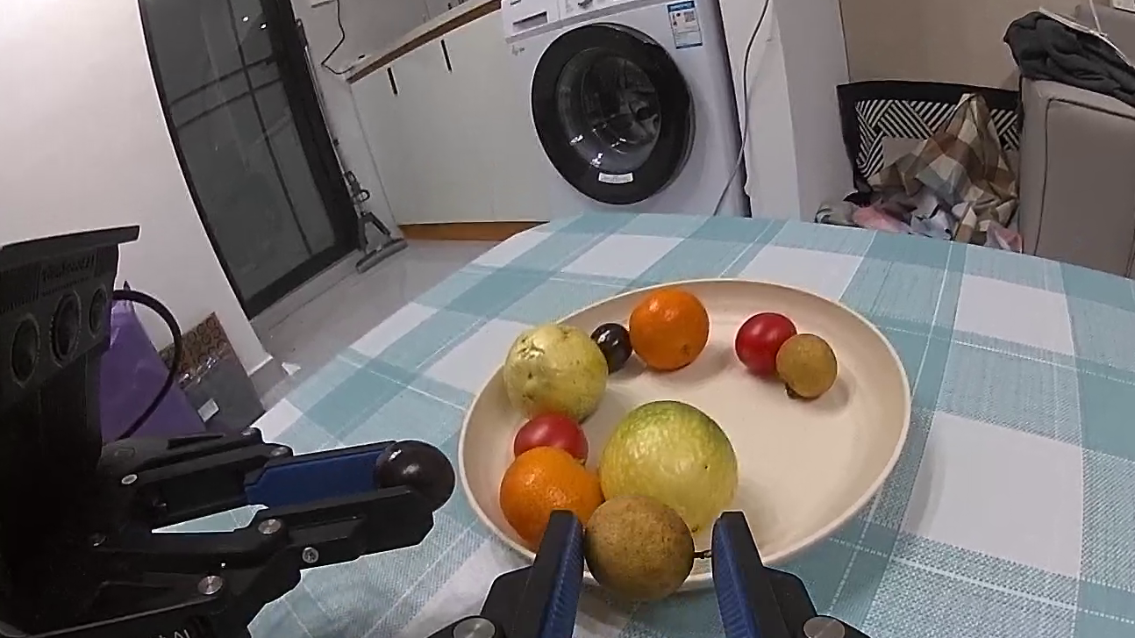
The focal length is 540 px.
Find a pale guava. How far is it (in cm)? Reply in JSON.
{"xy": [666, 451], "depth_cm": 17.1}
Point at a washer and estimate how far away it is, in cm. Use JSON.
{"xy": [617, 47], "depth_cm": 103.9}
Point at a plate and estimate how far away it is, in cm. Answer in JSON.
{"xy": [812, 463], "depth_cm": 21.3}
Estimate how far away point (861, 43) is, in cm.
121.2
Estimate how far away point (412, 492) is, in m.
0.147
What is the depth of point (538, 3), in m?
1.075
